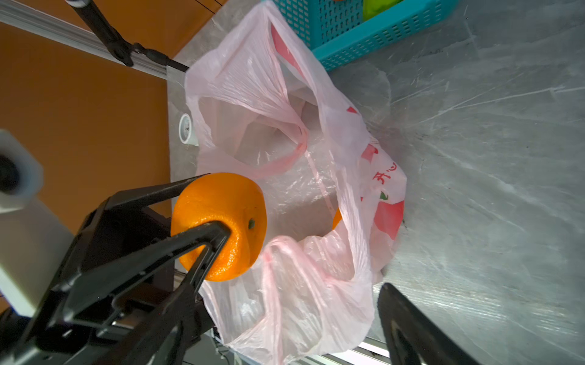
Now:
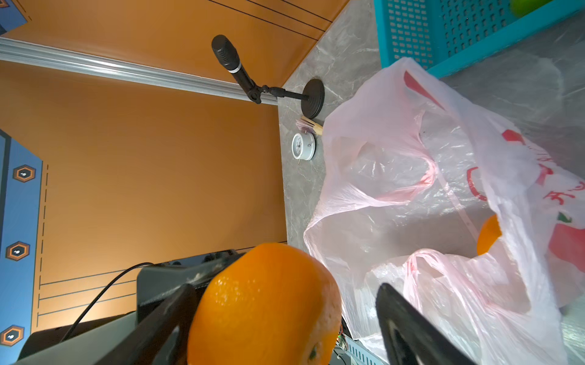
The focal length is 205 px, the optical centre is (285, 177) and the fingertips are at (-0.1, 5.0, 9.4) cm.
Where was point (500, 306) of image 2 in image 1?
[335, 277]
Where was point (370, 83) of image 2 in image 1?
[235, 31]
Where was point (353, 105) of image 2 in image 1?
[218, 54]
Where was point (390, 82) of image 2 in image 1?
[254, 30]
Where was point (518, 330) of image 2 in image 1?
[345, 297]
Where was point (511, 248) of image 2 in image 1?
[344, 217]
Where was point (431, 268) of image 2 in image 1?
[284, 254]
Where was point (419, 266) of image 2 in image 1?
[276, 254]
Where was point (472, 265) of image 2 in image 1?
[323, 242]
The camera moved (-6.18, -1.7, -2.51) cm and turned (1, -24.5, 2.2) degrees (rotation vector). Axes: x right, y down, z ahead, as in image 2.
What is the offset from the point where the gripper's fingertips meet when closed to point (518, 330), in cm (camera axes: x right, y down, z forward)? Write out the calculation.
Match in image 1: (345, 297)
Lens distortion: small
Corrected for the turn = (345, 297) rotated by (-1, 24.5, -2.2) degrees = (471, 331)
Shift in x = 471 - 518 = -47 px
Pixels from centre = 471 - 285 = 186 px
Depth = (focal length × move right - pixels from centre × move ahead) / shift = (205 × (-6.18) - 186 × (-2.51)) / (-47) = (-1266.9 - (-466.86)) / (-47) = -800.04 / (-47) = 17.0 cm
Right of the camera ≈ 19.4 cm
Down from the camera ≈ 11.9 cm
From the fingertips = (right, down, depth) - fingertips = (19.4, 11.9, 17.0) - (-0.1, 5.0, 9.4) = (19.5, 6.9, 7.6) cm
Between the fingers? no
